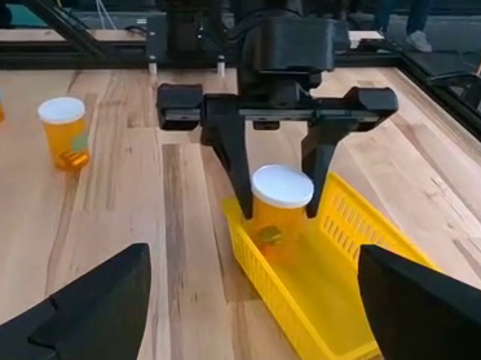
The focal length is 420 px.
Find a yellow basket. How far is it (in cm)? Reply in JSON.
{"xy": [326, 355], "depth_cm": 24.5}
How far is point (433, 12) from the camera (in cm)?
332.2
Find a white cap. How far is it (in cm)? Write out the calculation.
Position in the image: (281, 185)
Edges: (252, 187), (313, 187)
Apparent size = 313 − 252 = 61 px
True size ≈ 4.4 cm
Distance from the camera = focal length × true size / apparent size = 420 × 4.4 / 61 = 30.3 cm
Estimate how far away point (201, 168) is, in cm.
46.5
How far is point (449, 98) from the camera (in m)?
0.608
